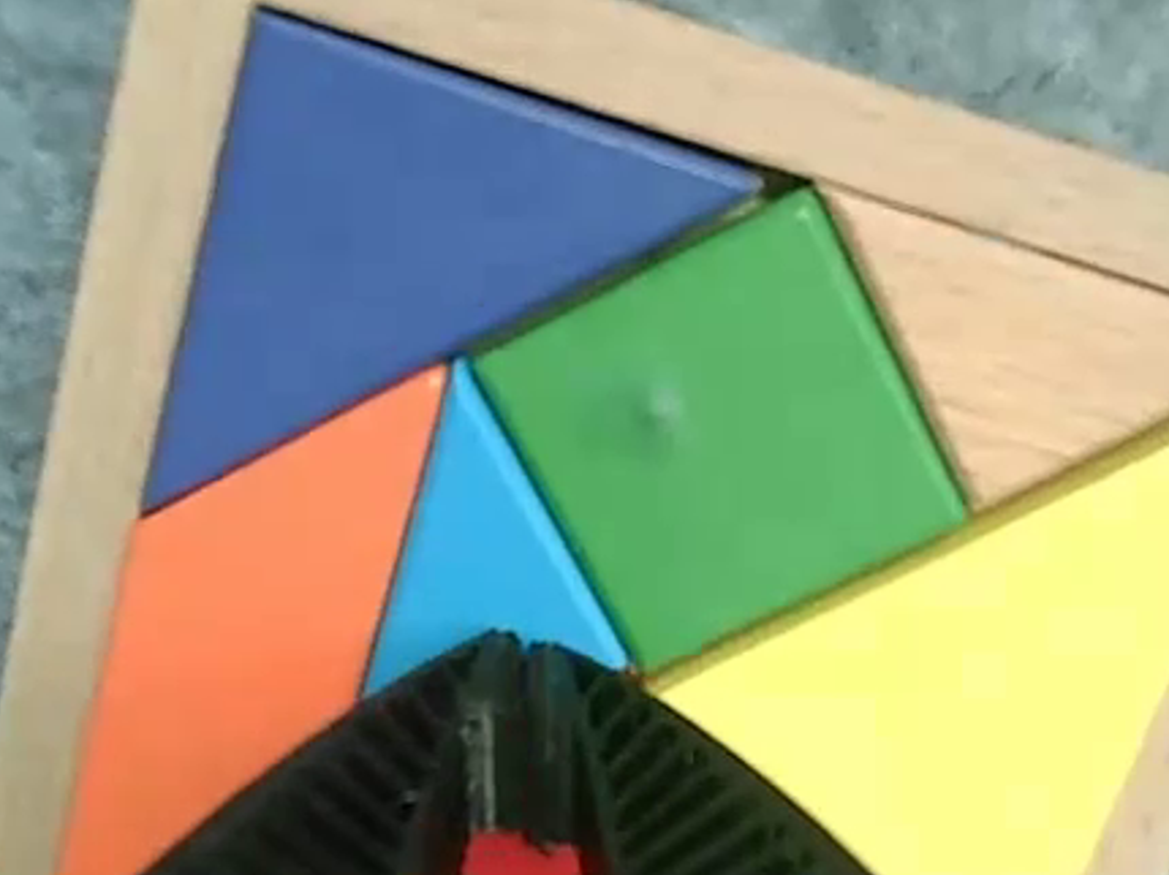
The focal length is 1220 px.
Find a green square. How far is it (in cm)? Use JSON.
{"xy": [721, 422], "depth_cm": 11.4}
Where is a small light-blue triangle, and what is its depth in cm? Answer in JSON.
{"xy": [474, 558], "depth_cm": 11.8}
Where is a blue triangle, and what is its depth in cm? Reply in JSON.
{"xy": [379, 232], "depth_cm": 11.1}
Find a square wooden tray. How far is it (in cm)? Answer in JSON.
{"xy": [110, 305], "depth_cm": 11.3}
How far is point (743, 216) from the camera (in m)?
0.111
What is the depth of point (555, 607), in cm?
11.9
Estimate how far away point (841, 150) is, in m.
0.109
